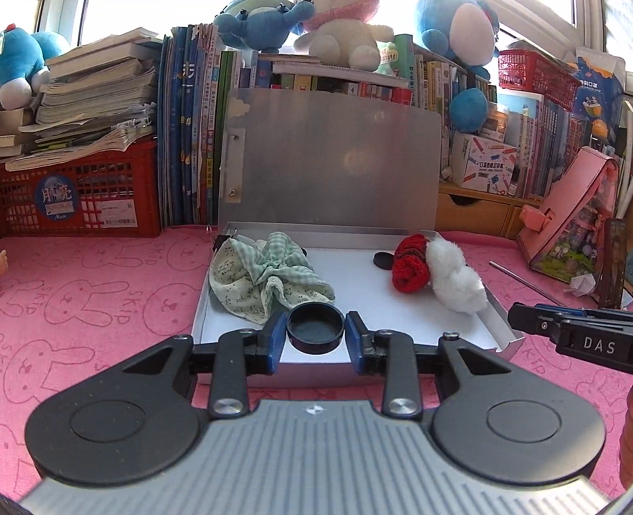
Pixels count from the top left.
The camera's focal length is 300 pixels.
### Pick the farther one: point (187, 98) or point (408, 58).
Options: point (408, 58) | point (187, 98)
point (408, 58)

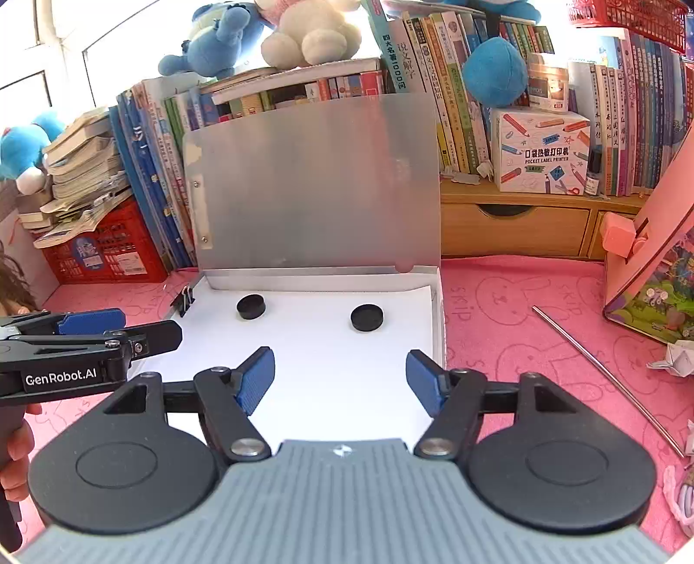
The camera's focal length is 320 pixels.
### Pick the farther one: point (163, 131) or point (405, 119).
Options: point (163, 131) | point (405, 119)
point (163, 131)

